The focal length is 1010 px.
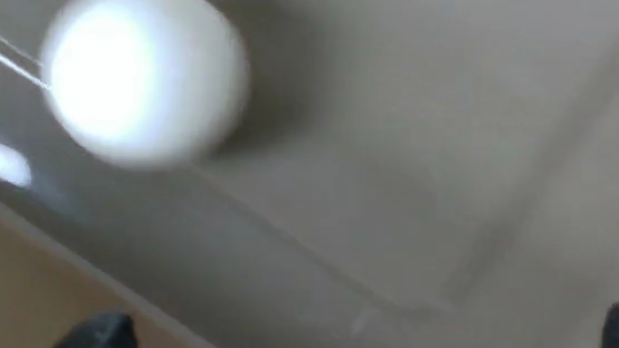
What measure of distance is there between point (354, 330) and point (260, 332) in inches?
0.83

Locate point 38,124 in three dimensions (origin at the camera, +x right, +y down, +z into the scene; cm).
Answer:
(-6.2, -1.1, 23.3)

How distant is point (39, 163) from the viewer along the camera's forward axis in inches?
9.19

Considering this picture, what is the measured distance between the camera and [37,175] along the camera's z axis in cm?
23.4

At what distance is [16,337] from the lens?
20.4 centimetres

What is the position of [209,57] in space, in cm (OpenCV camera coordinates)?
(-2.0, -2.3, 20.0)

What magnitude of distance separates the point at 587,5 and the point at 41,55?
12.2 cm

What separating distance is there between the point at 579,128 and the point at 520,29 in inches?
0.98

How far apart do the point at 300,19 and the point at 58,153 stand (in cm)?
6.3

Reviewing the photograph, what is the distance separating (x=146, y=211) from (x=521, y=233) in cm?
8.4

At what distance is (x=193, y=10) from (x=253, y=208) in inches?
2.01

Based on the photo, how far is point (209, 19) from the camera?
0.199 meters

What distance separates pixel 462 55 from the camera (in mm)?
218

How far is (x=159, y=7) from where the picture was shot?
197 millimetres

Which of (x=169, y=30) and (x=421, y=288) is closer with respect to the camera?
(x=169, y=30)

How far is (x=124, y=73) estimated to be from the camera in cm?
19.6

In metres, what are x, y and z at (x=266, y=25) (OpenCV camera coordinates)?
(-0.010, -0.033, 0.224)

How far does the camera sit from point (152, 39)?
0.197m

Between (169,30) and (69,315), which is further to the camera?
(69,315)

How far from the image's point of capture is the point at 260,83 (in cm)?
22.5
